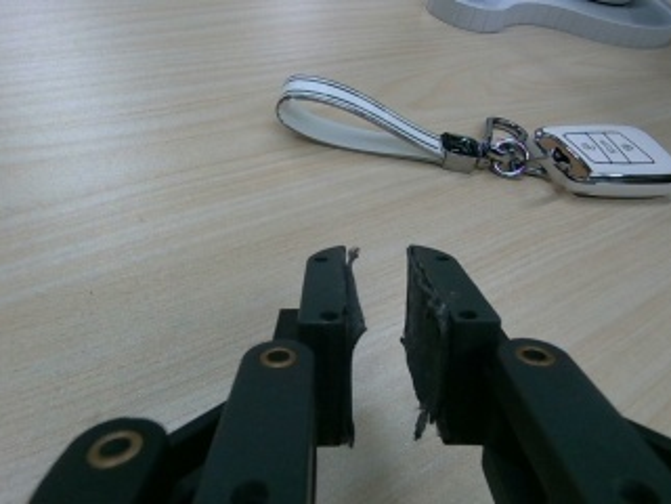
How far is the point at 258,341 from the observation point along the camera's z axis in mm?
130

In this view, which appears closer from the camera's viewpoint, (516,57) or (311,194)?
(311,194)

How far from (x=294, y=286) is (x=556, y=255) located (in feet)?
0.347

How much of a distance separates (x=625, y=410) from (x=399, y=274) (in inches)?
3.17

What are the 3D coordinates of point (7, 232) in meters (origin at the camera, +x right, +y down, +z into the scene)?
(-0.100, -0.006, 0.139)

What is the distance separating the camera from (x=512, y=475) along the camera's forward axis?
6.7 cm

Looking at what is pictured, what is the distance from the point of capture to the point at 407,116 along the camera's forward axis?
0.226 metres

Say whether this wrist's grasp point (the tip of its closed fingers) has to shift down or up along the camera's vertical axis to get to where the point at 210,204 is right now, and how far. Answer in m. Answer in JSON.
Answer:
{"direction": "up", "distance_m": 0.024}

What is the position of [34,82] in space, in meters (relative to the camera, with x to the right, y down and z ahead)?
(-0.126, -0.070, 0.190)

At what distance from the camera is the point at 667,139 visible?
0.261 m

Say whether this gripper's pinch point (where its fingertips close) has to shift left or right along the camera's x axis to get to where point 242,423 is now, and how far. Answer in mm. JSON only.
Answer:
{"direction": "left", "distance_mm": 23}

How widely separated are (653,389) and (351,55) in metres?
0.215

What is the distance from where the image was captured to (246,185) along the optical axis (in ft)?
0.564

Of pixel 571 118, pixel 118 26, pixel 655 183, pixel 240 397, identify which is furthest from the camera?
pixel 571 118

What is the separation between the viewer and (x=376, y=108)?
0.628ft

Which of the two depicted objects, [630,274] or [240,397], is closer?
[240,397]

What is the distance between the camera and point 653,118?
276mm

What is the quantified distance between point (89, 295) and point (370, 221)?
0.315ft

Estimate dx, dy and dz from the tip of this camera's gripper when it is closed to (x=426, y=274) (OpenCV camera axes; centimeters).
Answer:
(0.7, -0.3, -2.4)

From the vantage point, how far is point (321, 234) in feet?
0.534

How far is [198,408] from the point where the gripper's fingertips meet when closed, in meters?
0.056

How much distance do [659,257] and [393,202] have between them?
0.379 feet

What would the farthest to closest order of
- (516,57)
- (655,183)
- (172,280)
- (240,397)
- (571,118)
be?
(516,57) → (571,118) → (655,183) → (172,280) → (240,397)

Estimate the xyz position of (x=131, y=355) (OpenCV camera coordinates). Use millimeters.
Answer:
(-54, 27, 120)

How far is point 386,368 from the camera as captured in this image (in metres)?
0.132

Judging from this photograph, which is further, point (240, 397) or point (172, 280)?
point (172, 280)

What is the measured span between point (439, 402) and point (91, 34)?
24.0 cm
